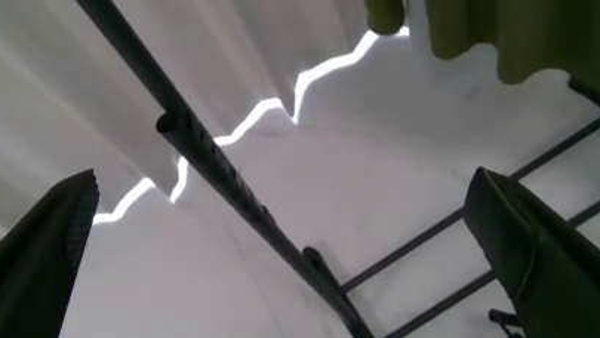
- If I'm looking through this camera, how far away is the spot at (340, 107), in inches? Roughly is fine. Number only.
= 51
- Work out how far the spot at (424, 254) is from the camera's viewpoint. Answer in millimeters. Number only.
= 1043
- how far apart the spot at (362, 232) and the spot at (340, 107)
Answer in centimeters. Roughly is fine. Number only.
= 36
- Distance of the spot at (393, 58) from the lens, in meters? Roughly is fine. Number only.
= 1.33
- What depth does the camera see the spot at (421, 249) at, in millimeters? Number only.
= 1050
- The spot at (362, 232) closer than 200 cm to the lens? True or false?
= True
